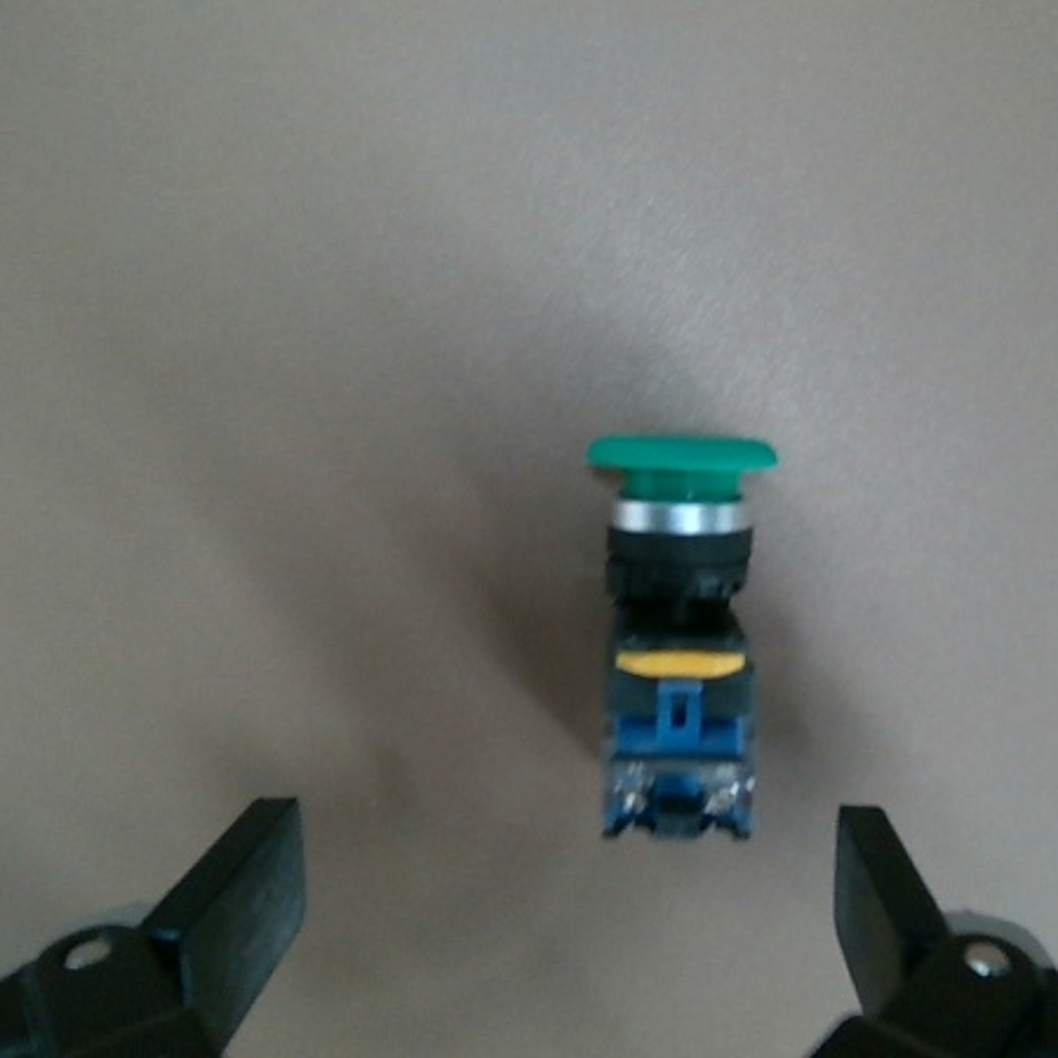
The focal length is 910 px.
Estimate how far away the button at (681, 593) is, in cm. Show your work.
True size ≈ 7.8 cm
Edge pixels: (681, 436), (681, 835)
Apparent size = 835 - 436 = 399 px
Depth = focal length · true size / apparent size = 910 · 7.8 / 399 = 17.8 cm
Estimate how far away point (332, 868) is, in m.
0.21
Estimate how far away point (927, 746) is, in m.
0.21
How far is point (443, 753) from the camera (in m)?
0.21
